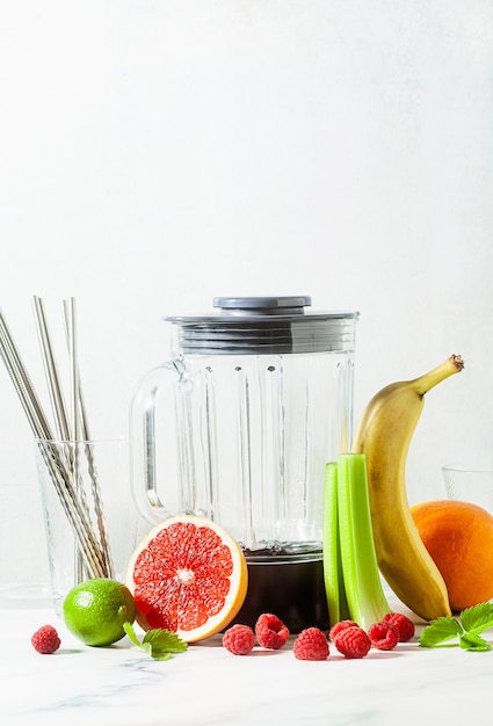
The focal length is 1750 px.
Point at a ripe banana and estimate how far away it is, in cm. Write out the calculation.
Position in the image: (392, 492)
Edges: (392, 383), (418, 615)
Apparent span = √((418 − 392)² + (615 − 383)²) = 233 px
Real span ≈ 18.3 cm
Depth = focal length × real span / apparent span = 1750 × 18.3 / 233 = 137.4 cm
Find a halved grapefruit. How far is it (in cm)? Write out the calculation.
Position in the image: (188, 578)
Edges: (186, 640), (190, 515)
Apparent span = √((190 − 186)² + (640 − 515)²) = 125 px
Real span ≈ 9.6 cm
Depth = focal length × real span / apparent span = 1750 × 9.6 / 125 = 134.4 cm
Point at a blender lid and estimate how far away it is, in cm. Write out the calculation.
Position in the image: (265, 328)
Edges: (165, 319), (353, 326)
Apparent span = √((353 − 165)² + (326 − 319)²) = 188 px
Real span ≈ 14.5 cm
Depth = focal length × real span / apparent span = 1750 × 14.5 / 188 = 135.0 cm
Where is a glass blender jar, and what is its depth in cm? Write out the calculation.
Position in the image: (252, 437)
Edges: (240, 298), (263, 611)
Apparent span = √((263 − 240)² + (611 − 298)²) = 314 px
Real span ≈ 24.9 cm
Depth = focal length × real span / apparent span = 1750 × 24.9 / 314 = 138.8 cm
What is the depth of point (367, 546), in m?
1.345
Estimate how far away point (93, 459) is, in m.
1.403
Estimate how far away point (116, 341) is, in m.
1.636
